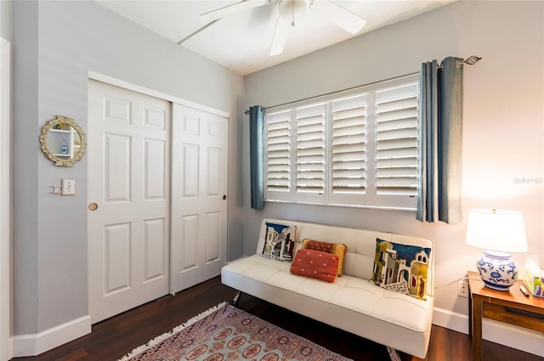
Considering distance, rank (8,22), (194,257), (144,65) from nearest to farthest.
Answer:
(8,22) < (144,65) < (194,257)

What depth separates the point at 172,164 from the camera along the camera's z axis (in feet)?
8.52

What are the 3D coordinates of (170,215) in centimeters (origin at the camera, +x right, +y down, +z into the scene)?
(-109, 37, 261)

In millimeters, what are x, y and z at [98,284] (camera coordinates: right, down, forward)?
(-1481, 883, 2072)

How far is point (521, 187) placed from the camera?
1.77 meters

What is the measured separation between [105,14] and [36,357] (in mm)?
2669

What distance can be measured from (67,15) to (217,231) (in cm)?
244

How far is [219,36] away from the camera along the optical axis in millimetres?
2465

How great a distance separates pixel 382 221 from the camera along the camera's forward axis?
7.59 feet

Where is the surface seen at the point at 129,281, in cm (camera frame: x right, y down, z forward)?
(-134, 95, 229)

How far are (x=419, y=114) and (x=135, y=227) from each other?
2739 mm

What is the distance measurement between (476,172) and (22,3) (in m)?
3.57

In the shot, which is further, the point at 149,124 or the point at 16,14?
the point at 149,124

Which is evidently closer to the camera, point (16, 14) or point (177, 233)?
point (16, 14)

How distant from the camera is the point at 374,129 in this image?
2.32 m

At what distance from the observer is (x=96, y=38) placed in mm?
2020

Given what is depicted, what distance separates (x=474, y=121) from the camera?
1.92m

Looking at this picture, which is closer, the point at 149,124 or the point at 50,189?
the point at 50,189

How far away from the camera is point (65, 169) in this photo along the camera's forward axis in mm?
1851

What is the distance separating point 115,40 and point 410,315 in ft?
10.3

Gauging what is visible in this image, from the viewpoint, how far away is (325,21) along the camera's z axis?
7.25 feet

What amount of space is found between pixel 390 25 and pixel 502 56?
92cm

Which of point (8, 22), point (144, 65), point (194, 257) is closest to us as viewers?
point (8, 22)
